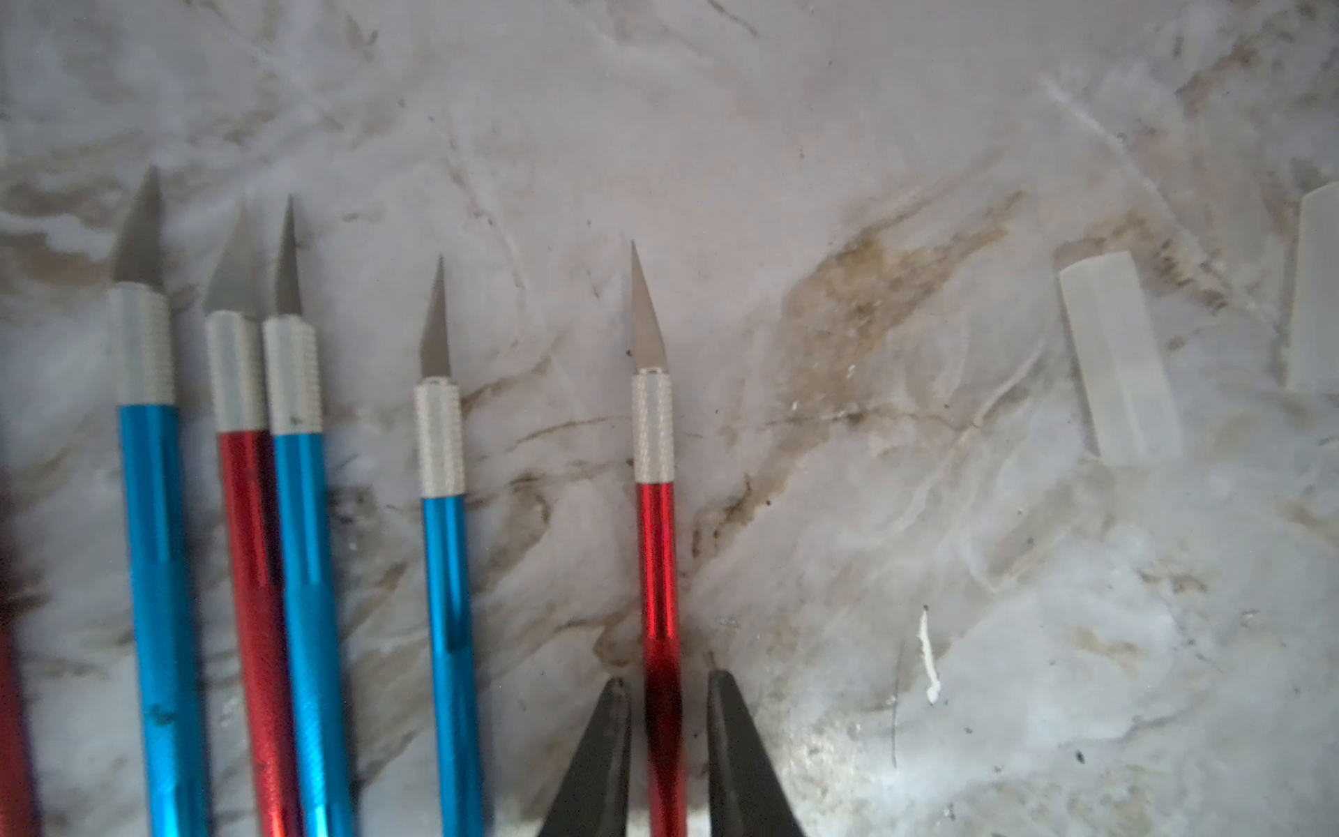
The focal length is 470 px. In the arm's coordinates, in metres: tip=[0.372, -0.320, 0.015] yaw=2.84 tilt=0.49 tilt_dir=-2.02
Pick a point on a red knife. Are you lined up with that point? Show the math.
Red knife: pixel (655, 565)
Spot straight below the gripper: (662, 701)
Gap right in the image ≈ -0.002 m
Gap up in the image ≈ 0.026 m
Image right, in the arm's axes = (cos(yaw), sin(yaw)) = (cos(2.84), sin(2.84)) = (-0.955, 0.297)
Image up, in the arm's axes = (-sin(yaw), cos(yaw)) = (-0.297, -0.955)
Move = gap right * image right + gap up * image up = -0.002 * (-0.955, 0.297) + 0.026 * (-0.297, -0.955) = (-0.006, -0.025) m
Target = tip + move = (0.372, -0.320) + (-0.006, -0.025) = (0.366, -0.345) m
Length of the move = sqrt((-0.006)^2 + (-0.025)^2) = 0.026 m
Lined up (within 0.02 m)? 0.026 >= 0.02, so no
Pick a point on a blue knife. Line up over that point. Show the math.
Blue knife: pixel (445, 581)
Spot straight below the gripper: (662, 701)
Gap right in the image ≈ -0.042 m
Gap up in the image ≈ 0.024 m
Image right, in the arm's axes = (cos(yaw), sin(yaw)) = (cos(2.84), sin(2.84)) = (-0.955, 0.297)
Image up, in the arm's axes = (-sin(yaw), cos(yaw)) = (-0.297, -0.955)
Move = gap right * image right + gap up * image up = -0.042 * (-0.955, 0.297) + 0.024 * (-0.297, -0.955) = (0.033, -0.035) m
Target = tip + move = (0.372, -0.320) + (0.033, -0.035) = (0.405, -0.355) m
Length of the move = sqrt(0.033^2 + (-0.035)^2) = 0.048 m
Already lined up (within 0.02 m)? 0.048 >= 0.02, so no
